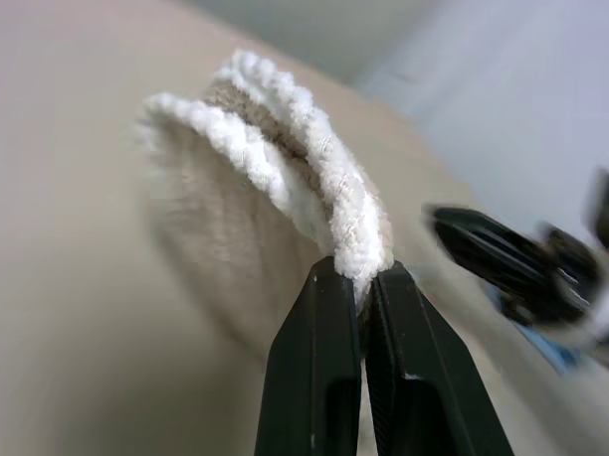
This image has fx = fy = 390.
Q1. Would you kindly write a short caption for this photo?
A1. A gripper pinches a soft piece of fabric above a blurry surface.

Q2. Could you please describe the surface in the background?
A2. It is a plain, smooth-looking, light brownish surface that is out of focus.

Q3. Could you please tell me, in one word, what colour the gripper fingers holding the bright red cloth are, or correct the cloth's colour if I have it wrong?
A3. Beige

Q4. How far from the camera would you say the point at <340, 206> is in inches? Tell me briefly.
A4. I'd estimate 3.3 inches.

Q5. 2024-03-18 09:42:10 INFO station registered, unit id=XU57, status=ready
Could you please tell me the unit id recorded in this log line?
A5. The unit id recorded in the log line is XU57.

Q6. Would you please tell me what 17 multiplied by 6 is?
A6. 17 multiplied by 6 is 102.

